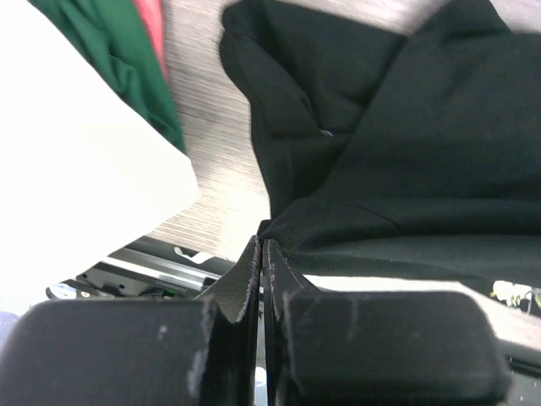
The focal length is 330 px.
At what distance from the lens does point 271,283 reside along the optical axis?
0.311 feet

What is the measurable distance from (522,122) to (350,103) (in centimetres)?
12.1

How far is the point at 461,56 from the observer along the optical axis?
21.5 centimetres

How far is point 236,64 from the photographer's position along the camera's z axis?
22.4 cm

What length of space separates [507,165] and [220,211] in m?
0.23

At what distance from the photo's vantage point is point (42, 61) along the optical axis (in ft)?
0.56

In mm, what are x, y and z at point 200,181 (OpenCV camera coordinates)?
(-61, -20, 287)

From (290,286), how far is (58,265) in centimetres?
22.6

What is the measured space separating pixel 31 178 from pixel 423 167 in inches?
10.28

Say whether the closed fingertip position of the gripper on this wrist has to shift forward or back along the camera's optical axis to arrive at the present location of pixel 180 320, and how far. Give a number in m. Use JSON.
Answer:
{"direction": "back", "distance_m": 0.116}

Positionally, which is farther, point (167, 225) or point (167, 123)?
point (167, 225)

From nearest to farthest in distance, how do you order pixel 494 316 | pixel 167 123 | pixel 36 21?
pixel 36 21 → pixel 167 123 → pixel 494 316

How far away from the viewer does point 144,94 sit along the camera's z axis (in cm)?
22.1

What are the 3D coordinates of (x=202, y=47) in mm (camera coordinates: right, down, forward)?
(-49, -112, 235)

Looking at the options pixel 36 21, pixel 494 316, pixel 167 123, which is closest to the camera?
pixel 36 21

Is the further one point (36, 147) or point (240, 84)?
point (240, 84)

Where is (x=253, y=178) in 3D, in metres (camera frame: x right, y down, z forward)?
(-0.015, -0.023, 0.280)

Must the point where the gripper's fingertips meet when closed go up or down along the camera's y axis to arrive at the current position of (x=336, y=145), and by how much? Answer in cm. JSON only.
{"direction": "up", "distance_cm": 6.2}

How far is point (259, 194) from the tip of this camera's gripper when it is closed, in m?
0.14

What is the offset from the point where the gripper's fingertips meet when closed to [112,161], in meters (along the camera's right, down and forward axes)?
(-0.089, -0.043, 0.043)

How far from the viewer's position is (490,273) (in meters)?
0.26

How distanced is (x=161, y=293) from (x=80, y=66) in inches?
9.19

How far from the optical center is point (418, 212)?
24.8cm

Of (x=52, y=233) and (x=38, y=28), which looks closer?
(x=38, y=28)

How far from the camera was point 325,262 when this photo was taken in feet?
0.88

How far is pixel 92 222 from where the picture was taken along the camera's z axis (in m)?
0.22

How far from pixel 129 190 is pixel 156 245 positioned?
14.1 cm
